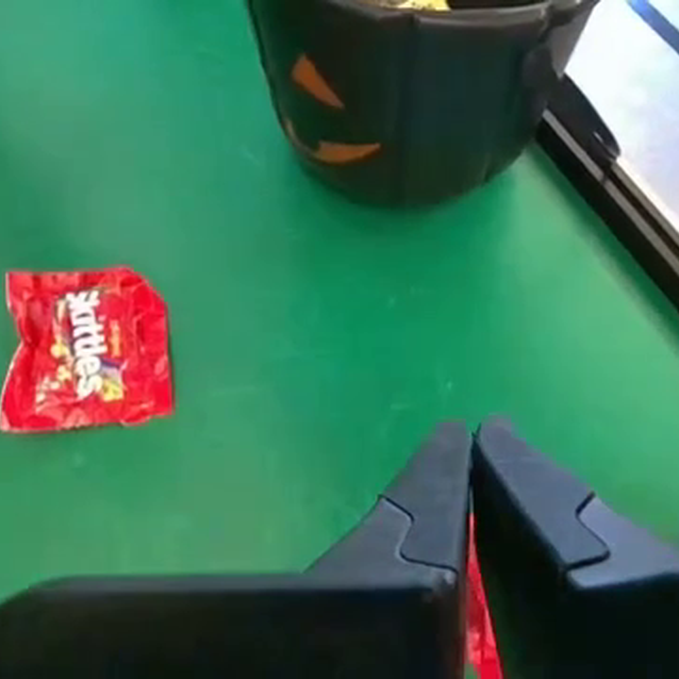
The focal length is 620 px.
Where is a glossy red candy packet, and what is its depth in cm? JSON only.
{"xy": [89, 370], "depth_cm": 28.5}
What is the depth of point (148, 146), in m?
0.36
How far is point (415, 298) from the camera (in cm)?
32.6
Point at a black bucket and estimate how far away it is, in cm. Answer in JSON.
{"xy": [412, 91], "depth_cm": 25.7}
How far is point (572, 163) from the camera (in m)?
0.37
